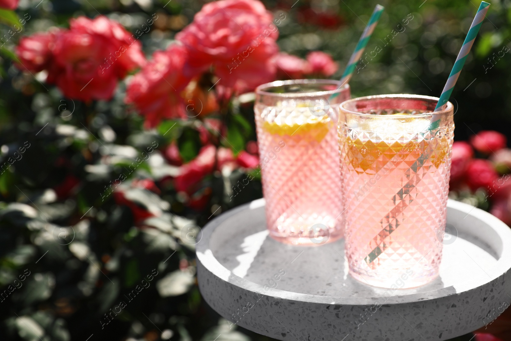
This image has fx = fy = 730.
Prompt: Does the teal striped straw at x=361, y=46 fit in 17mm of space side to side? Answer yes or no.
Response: Yes.

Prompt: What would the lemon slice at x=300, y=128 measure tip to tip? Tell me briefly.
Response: Somewhere around 55mm.

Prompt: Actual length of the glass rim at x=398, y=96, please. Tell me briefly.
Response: Somewhere around 84mm.

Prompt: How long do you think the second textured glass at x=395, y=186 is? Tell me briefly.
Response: I'd put the second textured glass at x=395, y=186 at 139mm.

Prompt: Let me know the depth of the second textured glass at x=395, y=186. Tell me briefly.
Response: Depth: 512mm.

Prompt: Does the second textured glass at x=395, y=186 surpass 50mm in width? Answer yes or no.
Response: Yes.

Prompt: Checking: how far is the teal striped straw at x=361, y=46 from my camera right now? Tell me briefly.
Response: The camera is 588mm from the teal striped straw at x=361, y=46.

